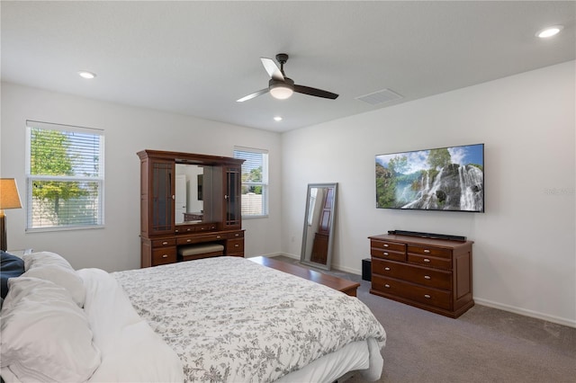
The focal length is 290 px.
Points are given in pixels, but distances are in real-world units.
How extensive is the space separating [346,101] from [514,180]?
2269mm

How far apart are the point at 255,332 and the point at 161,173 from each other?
3315 millimetres

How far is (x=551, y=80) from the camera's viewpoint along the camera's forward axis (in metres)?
3.07

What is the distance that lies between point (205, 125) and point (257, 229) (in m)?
2.27

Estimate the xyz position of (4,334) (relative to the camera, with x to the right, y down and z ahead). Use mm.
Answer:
(-1027, 519, 1052)

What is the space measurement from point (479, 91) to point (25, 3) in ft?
14.6

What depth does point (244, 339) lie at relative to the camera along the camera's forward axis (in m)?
1.47

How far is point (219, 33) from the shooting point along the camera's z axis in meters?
2.44

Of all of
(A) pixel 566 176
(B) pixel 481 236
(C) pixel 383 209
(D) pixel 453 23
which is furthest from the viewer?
(C) pixel 383 209

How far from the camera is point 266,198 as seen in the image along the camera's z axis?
6.16 meters

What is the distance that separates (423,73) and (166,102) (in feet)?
11.3

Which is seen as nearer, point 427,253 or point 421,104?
point 427,253

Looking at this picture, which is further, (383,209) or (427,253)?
(383,209)

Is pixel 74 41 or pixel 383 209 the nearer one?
pixel 74 41

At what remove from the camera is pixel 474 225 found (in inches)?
141

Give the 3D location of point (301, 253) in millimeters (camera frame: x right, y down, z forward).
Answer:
(272, 1220, 5672)

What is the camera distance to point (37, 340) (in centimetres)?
109

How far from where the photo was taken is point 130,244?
14.3 feet

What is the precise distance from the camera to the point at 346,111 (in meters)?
4.77

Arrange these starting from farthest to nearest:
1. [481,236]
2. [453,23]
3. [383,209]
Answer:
[383,209] > [481,236] > [453,23]

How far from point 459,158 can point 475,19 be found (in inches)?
70.9

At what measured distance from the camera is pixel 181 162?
455cm

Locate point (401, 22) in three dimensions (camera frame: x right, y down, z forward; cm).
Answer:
(90, -133, 229)
